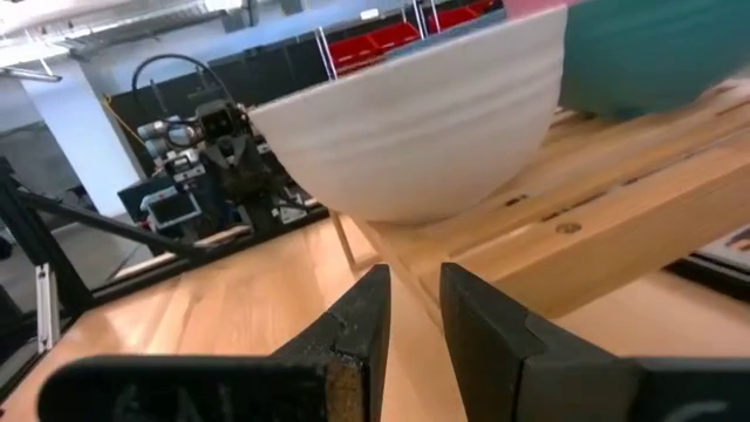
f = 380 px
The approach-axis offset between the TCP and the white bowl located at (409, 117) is 30 millimetres.
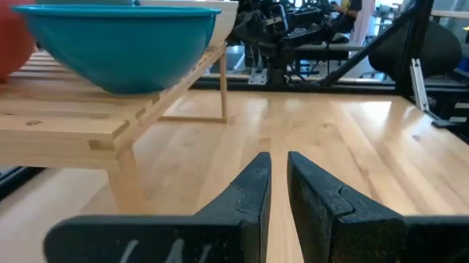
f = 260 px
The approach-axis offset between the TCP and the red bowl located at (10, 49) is 122 millimetres.
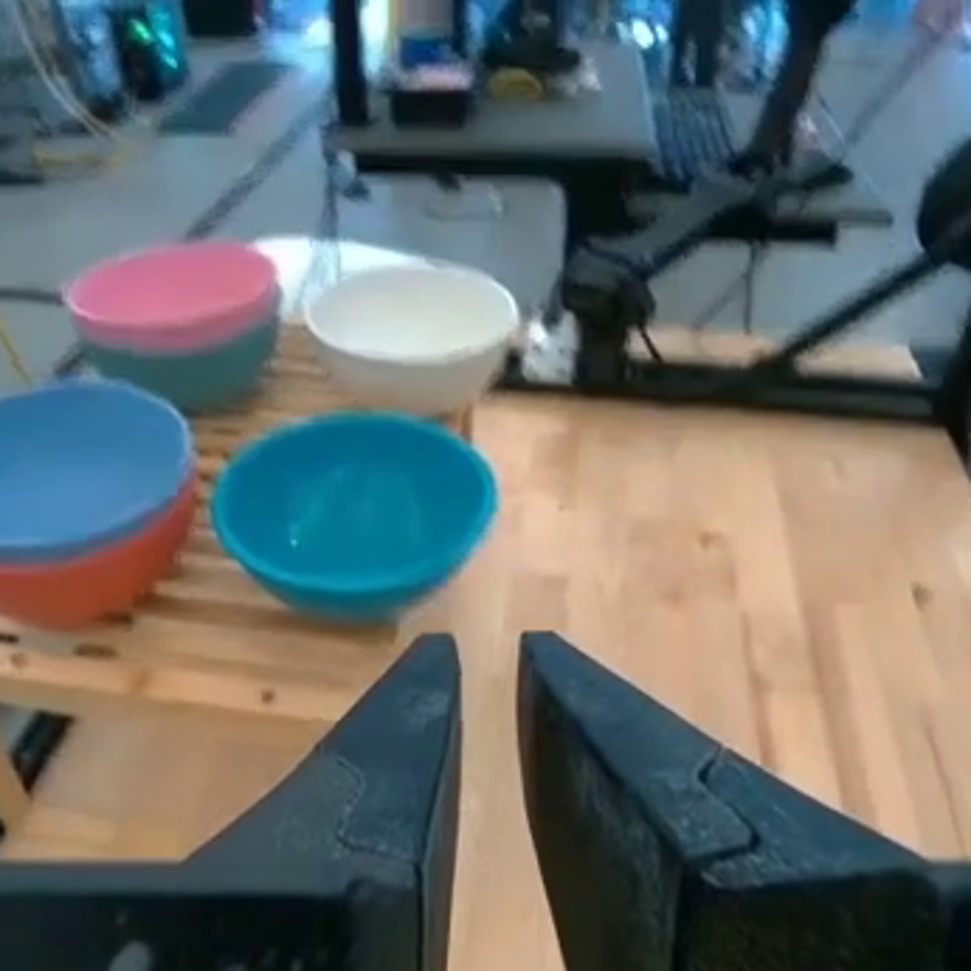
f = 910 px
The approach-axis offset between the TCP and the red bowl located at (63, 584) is 308 millimetres.
